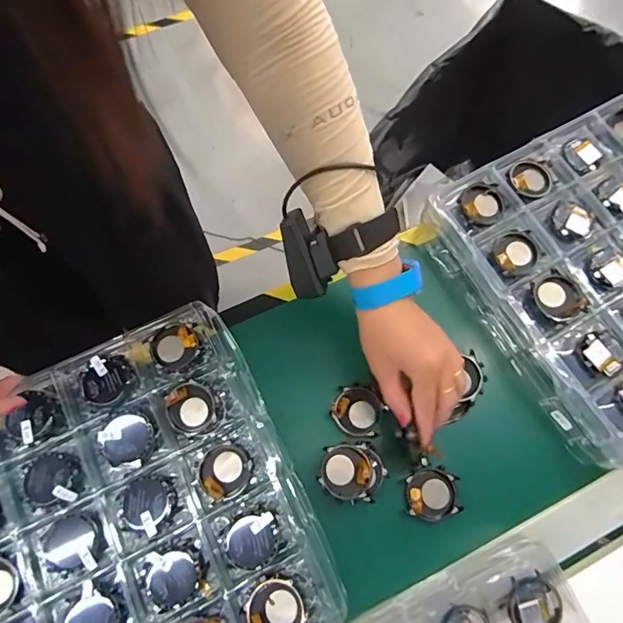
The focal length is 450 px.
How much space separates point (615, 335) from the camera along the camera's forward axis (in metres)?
0.418

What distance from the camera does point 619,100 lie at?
50.3 cm

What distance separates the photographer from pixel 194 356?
421 mm

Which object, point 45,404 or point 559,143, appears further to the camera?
point 559,143

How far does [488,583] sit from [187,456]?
0.272 meters

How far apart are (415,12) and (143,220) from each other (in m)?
1.447

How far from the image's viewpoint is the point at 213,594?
1.204 feet

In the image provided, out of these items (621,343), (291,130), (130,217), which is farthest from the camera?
(130,217)

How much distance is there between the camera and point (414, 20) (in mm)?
1567

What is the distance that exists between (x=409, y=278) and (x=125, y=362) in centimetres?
27.1

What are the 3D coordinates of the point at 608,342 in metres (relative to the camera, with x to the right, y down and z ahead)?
(0.273, 0.029, 0.411)

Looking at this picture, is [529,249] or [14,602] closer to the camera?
[14,602]

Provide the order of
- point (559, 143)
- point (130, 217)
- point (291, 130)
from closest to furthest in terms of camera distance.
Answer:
1. point (291, 130)
2. point (559, 143)
3. point (130, 217)

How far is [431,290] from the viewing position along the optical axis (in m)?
0.493

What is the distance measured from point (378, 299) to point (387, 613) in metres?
0.248

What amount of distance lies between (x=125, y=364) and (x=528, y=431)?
403mm

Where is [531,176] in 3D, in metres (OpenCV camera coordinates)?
(0.235, -0.144, 0.478)

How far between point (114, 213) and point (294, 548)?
1.587ft

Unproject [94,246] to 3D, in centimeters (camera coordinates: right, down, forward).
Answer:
(-30.1, -9.0, 62.0)

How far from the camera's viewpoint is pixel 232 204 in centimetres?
133.2

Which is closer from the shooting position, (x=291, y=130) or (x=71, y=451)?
(x=291, y=130)

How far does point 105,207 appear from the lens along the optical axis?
60.7 cm

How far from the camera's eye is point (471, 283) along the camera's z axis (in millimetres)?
447
